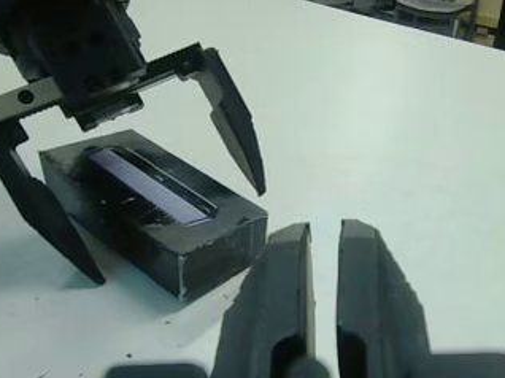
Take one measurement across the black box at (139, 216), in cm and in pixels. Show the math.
Physical span ≈ 5.9 cm
Endpoints: (114, 250), (182, 160)
Apparent span = √((182 - 114)² + (250 - 160)²) = 113 px
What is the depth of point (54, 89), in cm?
19.9
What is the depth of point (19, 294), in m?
0.205
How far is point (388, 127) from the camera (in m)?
0.372
